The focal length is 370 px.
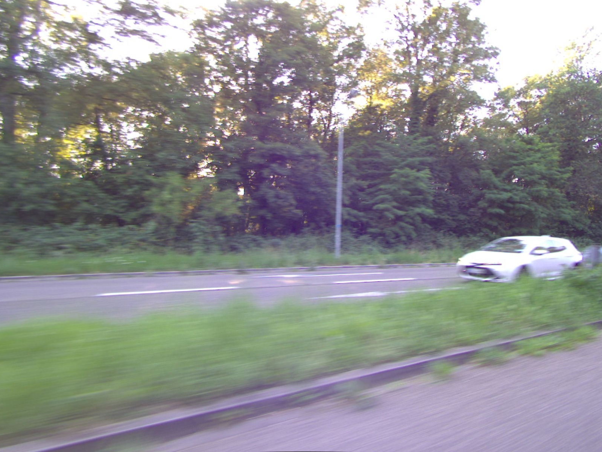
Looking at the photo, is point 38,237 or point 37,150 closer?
point 38,237

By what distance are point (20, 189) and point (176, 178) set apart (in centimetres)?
636

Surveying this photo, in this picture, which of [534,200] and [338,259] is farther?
[534,200]

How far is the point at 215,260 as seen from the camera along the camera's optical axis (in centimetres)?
1365

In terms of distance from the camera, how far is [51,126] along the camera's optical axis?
16.8m

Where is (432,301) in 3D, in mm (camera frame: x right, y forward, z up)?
(2058, 5749, -1138)

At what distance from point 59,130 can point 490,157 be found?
31067mm

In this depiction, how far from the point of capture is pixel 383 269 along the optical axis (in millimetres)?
14107

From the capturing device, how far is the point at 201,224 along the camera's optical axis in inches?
690

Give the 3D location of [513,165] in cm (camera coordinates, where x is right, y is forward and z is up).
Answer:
(1591, 2756, 436)

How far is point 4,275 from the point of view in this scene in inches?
409

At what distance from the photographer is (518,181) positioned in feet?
92.4

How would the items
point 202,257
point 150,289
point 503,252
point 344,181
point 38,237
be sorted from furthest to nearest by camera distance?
point 344,181 → point 38,237 → point 202,257 → point 503,252 → point 150,289

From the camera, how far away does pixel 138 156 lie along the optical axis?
1943 centimetres

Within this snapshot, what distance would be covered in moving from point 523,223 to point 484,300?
3151 centimetres

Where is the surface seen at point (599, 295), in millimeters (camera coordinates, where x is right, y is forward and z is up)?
(5515, 6753, -1241)

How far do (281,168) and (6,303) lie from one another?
1398 cm

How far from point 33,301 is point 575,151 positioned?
4385cm

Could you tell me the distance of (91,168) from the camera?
19.6m

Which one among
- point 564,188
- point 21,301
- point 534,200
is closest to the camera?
point 21,301

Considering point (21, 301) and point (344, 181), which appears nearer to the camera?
point (21, 301)

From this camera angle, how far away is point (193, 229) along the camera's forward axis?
1789cm

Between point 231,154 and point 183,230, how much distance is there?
4.47 m
